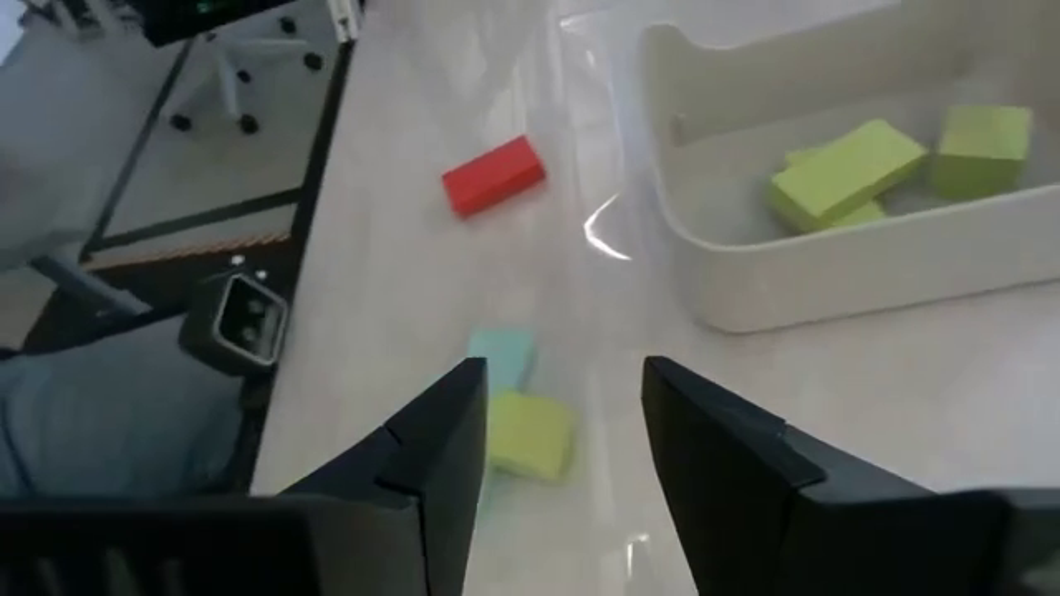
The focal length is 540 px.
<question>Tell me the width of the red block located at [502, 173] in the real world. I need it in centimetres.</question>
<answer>3.0</answer>
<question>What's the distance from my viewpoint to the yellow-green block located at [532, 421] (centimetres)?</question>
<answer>22.9</answer>
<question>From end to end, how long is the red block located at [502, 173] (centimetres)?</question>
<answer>5.9</answer>
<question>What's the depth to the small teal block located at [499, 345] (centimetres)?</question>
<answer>26.5</answer>
